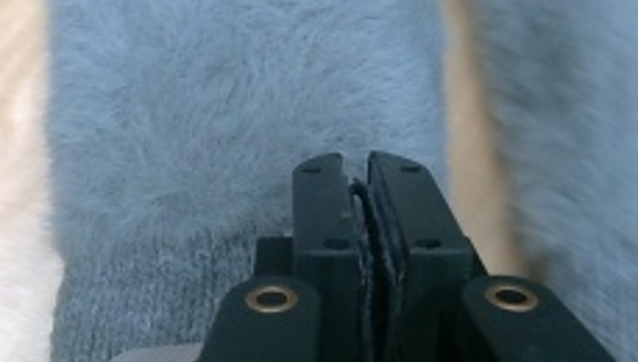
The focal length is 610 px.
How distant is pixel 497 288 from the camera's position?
2.98 inches

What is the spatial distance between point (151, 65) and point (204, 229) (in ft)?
0.143

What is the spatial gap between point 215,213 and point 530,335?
0.069 metres

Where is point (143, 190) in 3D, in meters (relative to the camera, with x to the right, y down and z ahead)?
(-0.035, 0.002, 0.121)

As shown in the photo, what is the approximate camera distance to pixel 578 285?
110 mm

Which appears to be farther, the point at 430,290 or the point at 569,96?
the point at 569,96

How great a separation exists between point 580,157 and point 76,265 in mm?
103

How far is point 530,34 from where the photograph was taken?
142 millimetres

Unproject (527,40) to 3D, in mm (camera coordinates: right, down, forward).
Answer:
(48, -32, 142)

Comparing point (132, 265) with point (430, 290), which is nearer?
point (430, 290)

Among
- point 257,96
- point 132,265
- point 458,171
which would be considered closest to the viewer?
point 132,265

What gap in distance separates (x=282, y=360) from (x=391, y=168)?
0.169ft

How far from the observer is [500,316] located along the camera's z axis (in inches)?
2.75

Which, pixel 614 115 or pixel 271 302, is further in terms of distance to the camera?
pixel 614 115

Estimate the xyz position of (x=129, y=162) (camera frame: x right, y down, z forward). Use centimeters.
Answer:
(-3.9, -0.4, 12.5)

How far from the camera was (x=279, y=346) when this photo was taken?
6.5 centimetres

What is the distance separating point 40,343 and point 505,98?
120 mm

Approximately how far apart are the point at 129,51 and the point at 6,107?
0.040m

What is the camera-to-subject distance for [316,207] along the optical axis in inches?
3.69

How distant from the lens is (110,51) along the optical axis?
0.451 ft

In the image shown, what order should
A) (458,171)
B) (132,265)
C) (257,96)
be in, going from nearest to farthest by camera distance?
(132,265), (257,96), (458,171)

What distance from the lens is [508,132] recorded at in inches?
5.66

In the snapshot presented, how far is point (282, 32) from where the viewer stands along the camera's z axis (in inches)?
5.57
